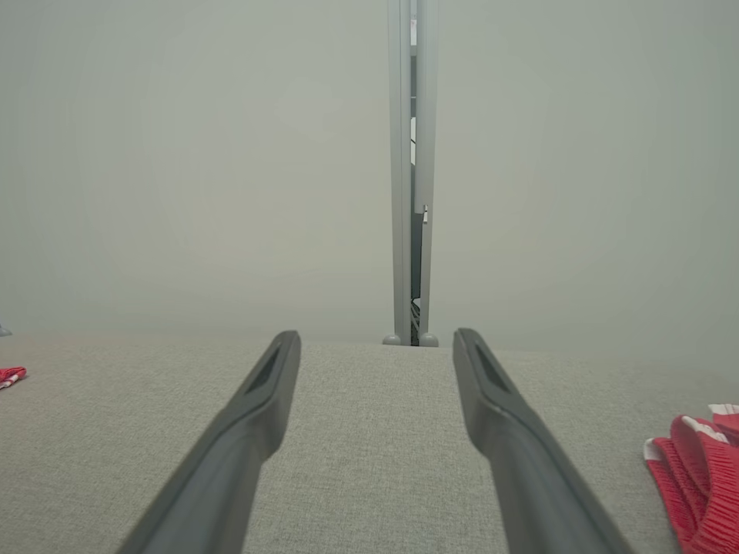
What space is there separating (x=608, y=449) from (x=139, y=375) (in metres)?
0.458

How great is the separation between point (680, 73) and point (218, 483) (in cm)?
79.1

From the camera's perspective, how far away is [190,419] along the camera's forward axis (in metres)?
0.336

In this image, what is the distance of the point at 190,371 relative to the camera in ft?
1.386

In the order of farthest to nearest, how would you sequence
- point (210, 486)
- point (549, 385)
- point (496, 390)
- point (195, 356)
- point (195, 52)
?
point (195, 52) > point (195, 356) > point (549, 385) > point (496, 390) > point (210, 486)

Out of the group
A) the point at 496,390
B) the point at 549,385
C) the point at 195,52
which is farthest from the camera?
the point at 195,52

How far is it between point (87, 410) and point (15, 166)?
27.72 inches

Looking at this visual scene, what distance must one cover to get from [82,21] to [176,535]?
0.909m

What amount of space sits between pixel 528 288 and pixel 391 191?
1.027 feet

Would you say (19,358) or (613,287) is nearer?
(19,358)

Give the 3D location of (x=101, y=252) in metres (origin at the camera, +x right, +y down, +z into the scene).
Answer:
(-0.565, -0.051, 0.798)

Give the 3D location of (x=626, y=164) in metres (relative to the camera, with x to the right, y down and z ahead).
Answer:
(0.422, -0.185, 0.620)

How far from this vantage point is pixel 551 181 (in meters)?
0.647

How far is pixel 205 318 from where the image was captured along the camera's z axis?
2.686 ft

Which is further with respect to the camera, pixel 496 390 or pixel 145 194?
pixel 145 194

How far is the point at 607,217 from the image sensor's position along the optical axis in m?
0.651

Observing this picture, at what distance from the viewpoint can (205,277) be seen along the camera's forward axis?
78.7 centimetres

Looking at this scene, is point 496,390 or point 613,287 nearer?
point 496,390

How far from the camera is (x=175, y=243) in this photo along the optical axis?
2.529ft

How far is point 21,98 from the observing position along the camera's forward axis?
0.708 m

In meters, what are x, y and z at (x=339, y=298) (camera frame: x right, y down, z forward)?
(-0.061, 0.044, 0.766)

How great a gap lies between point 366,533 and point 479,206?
56.5 cm

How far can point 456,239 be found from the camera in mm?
706
